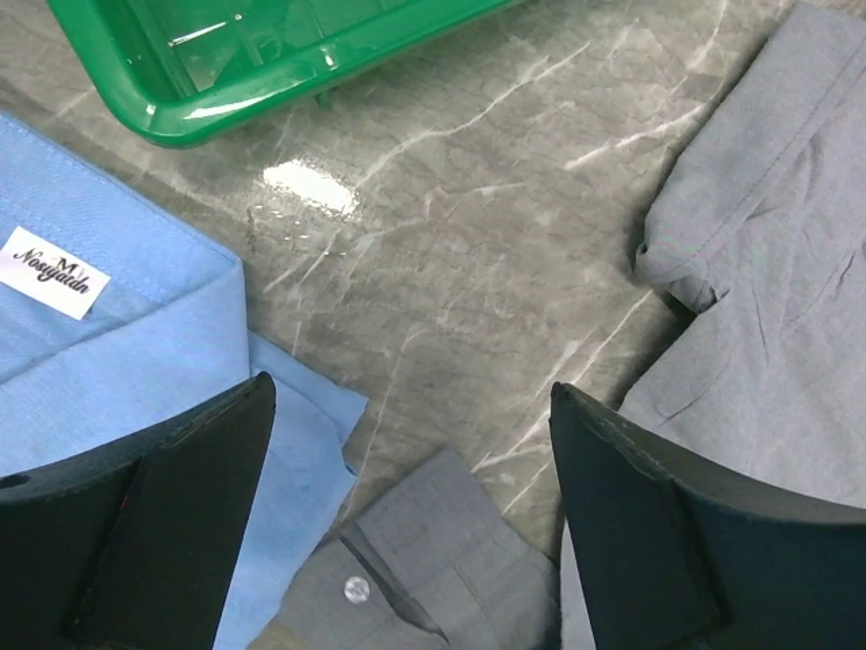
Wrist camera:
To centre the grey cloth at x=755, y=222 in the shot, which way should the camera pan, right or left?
Right.
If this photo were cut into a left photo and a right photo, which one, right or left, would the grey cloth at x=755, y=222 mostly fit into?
Right.
